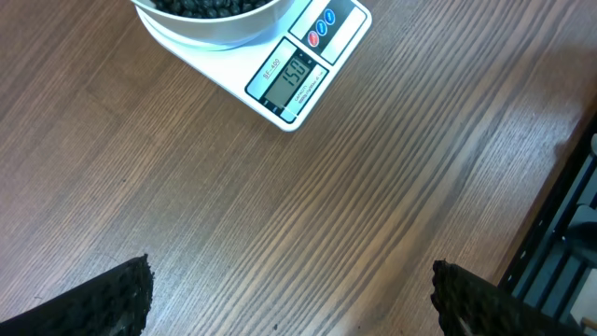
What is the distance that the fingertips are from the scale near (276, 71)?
Around 22.9 centimetres to the scale.
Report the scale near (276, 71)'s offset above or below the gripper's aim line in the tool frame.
Shift 2.9 centimetres up.
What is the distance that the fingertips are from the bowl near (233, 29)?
Around 18.1 centimetres to the bowl.
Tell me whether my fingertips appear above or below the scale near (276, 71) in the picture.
The fingertips appear below the scale near (276, 71) in the picture.
